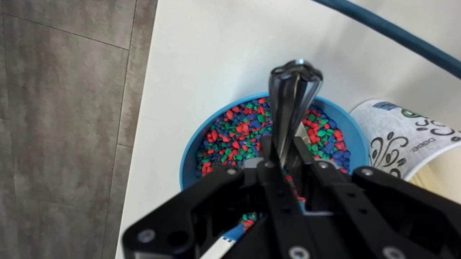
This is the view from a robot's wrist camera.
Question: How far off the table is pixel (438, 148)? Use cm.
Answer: It's 10.5 cm up.

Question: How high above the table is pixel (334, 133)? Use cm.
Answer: Its height is 4.3 cm.

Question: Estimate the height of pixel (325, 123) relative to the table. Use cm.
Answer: It's 4.2 cm up.

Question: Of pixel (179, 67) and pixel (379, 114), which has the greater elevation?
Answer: Pixel (379, 114) is higher.

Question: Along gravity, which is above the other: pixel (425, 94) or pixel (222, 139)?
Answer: Pixel (222, 139) is higher.

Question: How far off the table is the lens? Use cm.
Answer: The camera is at 25.9 cm.

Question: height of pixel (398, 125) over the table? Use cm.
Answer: Its height is 6.2 cm.

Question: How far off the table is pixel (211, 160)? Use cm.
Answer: It's 3.6 cm up.

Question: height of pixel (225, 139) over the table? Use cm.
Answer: It's 3.7 cm up.

